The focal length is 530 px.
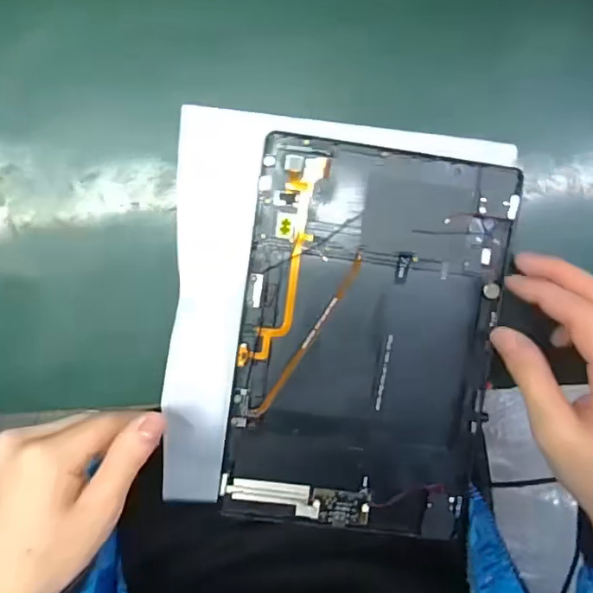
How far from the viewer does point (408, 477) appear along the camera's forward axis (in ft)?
1.12

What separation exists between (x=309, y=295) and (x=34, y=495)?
18.3cm

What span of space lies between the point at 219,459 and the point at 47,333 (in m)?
0.13

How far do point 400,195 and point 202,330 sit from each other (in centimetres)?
14.2

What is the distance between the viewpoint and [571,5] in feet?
1.07

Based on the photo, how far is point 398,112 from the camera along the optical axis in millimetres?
396

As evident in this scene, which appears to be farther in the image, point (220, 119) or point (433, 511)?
point (433, 511)

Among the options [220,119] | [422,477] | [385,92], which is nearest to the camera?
[220,119]

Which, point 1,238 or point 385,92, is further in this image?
point 385,92

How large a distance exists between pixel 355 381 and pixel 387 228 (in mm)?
96

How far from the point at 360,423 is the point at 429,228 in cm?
12.7

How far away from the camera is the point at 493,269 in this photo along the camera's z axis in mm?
326

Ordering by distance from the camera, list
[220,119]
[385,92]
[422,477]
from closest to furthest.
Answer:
[220,119], [422,477], [385,92]

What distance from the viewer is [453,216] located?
32.2 centimetres

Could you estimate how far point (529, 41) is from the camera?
34.5 cm

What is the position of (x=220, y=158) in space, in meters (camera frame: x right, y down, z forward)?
(-0.044, -0.080, 0.310)

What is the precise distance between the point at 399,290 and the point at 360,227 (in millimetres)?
45

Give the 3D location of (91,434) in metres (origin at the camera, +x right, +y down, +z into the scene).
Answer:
(-0.113, 0.076, 0.293)

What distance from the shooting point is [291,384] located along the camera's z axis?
1.081ft

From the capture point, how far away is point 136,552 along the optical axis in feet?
1.31

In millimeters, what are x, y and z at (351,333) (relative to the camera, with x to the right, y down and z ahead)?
(34, 23, 328)

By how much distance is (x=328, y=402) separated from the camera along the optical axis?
0.33m

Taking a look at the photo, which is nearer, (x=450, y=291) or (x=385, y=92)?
(x=450, y=291)
